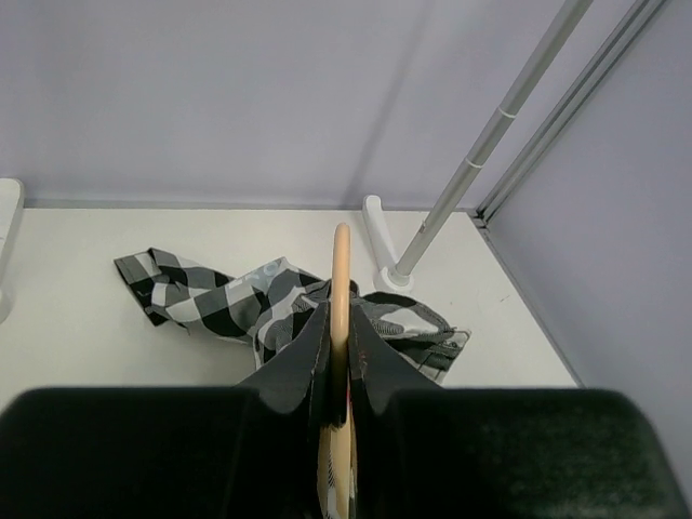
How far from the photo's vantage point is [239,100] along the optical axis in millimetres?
545

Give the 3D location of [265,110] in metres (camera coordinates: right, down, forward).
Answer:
(-0.111, -0.207, 0.569)

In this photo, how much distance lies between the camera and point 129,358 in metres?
0.466

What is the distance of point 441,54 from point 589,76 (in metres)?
0.291

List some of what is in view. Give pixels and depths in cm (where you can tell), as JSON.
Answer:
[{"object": "thin tan wooden hanger", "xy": [343, 254]}, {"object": "shirt", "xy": [211, 297], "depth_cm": 46.7}]

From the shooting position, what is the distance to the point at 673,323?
62.1 cm

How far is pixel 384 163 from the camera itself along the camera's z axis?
72.4 centimetres

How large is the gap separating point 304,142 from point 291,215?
12.6cm

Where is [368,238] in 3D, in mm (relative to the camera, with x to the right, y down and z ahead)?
(35, -43, 725)

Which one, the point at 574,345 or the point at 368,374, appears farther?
the point at 574,345

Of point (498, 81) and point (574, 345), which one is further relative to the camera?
point (574, 345)

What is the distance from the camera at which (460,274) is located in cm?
74.6

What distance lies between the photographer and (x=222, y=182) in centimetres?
64.4

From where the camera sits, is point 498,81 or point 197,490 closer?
point 197,490

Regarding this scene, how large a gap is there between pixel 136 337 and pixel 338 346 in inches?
17.70

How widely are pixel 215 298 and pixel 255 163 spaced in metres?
0.255

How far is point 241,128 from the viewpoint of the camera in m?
0.579

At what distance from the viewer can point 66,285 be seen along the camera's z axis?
19.48 inches
